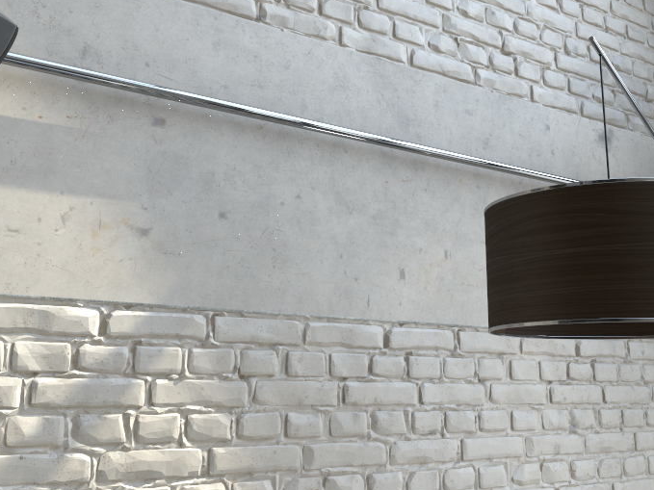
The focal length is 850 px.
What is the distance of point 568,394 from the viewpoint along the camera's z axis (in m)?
2.80

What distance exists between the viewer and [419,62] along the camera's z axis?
2.61 m

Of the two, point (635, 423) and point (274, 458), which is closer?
point (274, 458)

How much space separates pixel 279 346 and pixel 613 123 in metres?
1.70

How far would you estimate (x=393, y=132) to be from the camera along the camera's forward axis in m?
2.51

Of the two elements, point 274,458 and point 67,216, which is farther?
point 274,458

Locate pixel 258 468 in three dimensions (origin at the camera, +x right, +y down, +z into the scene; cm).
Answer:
(-16, 54, 210)

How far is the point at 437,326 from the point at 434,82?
0.76 metres

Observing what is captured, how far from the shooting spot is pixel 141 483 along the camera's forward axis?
1.94 meters

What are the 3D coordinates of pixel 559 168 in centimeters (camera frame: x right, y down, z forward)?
(80, -26, 293)

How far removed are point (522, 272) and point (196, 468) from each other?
2.90 ft

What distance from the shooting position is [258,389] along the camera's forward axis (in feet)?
6.99

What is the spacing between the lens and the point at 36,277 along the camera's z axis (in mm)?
1847

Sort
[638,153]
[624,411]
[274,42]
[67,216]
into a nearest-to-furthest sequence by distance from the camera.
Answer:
1. [67,216]
2. [274,42]
3. [624,411]
4. [638,153]

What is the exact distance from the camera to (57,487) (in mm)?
1829

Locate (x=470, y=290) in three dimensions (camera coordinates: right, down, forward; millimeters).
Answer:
(436, 137, 2603)

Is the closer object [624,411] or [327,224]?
[327,224]

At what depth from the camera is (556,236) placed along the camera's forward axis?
5.46 ft

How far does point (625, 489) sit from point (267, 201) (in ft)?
5.37

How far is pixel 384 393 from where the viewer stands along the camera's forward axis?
2359 millimetres

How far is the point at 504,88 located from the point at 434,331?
0.89 meters

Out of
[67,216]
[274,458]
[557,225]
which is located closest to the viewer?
[557,225]

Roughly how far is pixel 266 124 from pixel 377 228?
444 millimetres
